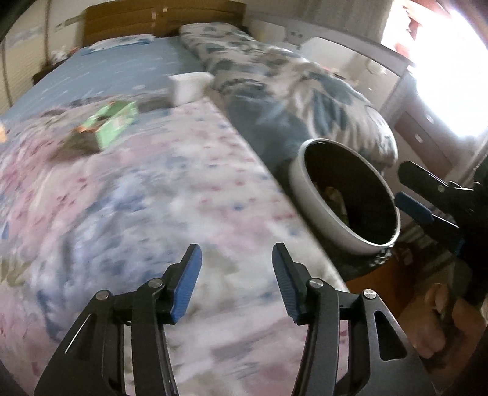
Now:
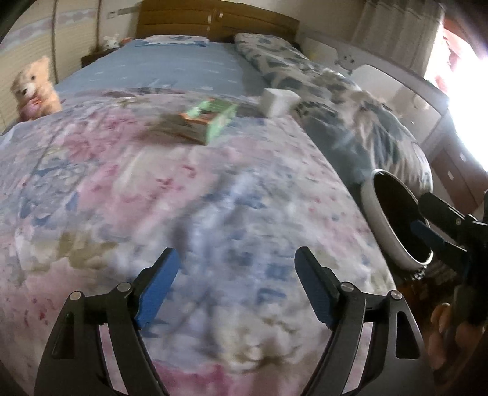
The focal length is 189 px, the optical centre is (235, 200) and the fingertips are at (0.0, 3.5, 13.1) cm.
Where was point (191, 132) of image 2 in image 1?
[88, 143]
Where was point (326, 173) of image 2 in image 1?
[236, 154]
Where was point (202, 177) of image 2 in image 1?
[91, 187]
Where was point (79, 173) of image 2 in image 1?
[10, 203]
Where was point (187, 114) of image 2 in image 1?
[83, 125]
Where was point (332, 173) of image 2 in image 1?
[245, 152]
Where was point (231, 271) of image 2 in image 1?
[106, 281]
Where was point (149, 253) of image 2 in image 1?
[48, 268]
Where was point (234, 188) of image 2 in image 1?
[115, 193]
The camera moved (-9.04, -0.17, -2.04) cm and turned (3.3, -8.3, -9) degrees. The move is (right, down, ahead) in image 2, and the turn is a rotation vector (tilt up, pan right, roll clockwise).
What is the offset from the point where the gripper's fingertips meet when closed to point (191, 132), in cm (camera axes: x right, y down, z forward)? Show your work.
Same point in image 1: (88, 143)
Lens distortion: too large to triangulate
Estimated depth: about 22.8 cm
Right of the camera: about -5.6 cm
Down from the camera: about -8.7 cm
From the fingertips = (right, down, depth) - fingertips = (-5.6, -8.7, 22.8) - (0.0, 3.5, 13.1) = (-5.6, -12.2, 9.7) cm
Would closing now pinch that exact spot? no
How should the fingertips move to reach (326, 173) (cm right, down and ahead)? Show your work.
Same point in image 1: (236, 154)
Lens distortion: too large to triangulate
Estimated depth: about 24.8 cm
Right of the camera: about 13.2 cm
Down from the camera: about -3.8 cm
From the fingertips = (right, down, depth) - fingertips = (13.2, -3.8, 24.8) - (0.0, 3.5, 13.1) = (13.2, -7.3, 11.7) cm
Would closing now pinch that exact spot? no
